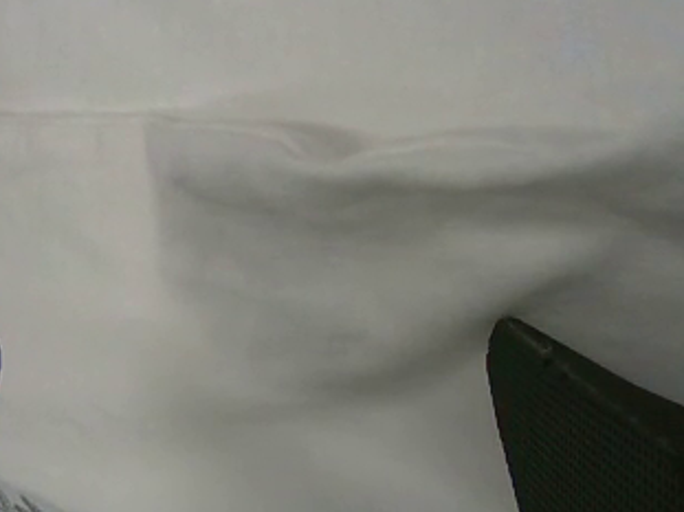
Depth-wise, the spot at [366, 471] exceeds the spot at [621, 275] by 0.040 m.
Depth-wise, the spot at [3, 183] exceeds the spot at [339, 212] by 0.061 m.
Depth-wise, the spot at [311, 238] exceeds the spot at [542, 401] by 0.049 m.
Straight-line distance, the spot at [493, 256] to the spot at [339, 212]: 0.033 m.
